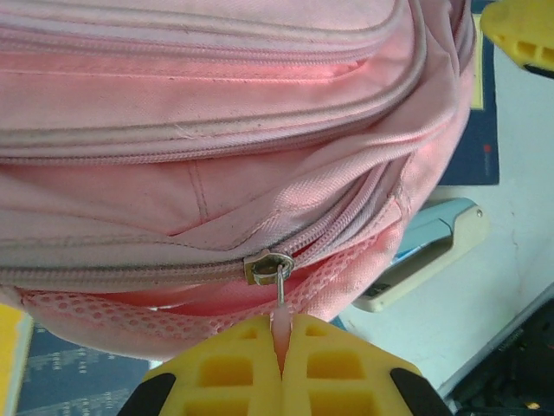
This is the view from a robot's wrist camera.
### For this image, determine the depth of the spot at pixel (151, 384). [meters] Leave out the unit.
0.060

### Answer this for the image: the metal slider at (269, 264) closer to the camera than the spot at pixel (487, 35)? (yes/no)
Yes.

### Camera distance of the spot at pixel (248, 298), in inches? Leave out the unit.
4.3

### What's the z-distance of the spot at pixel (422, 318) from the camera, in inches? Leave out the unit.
13.5

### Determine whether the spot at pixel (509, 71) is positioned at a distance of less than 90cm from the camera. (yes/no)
Yes.

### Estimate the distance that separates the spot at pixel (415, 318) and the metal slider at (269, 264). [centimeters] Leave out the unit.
29.3

